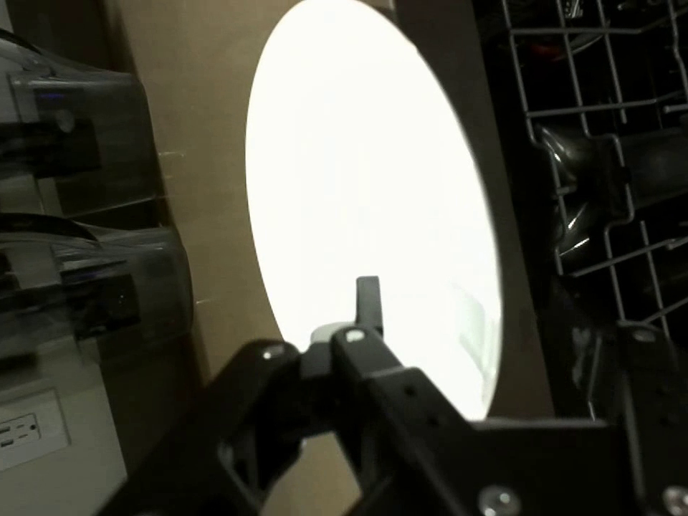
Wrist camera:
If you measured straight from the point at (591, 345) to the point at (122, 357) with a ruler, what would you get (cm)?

Roughly 61.5 cm in a straight line.

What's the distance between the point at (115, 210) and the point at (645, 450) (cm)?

Close to 66.5 cm.

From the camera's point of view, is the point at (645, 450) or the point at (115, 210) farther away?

The point at (115, 210) sits farther back.

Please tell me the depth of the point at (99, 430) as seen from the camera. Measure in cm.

It's about 71.1 cm away.

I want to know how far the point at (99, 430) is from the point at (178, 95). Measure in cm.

They're about 47.0 cm apart.

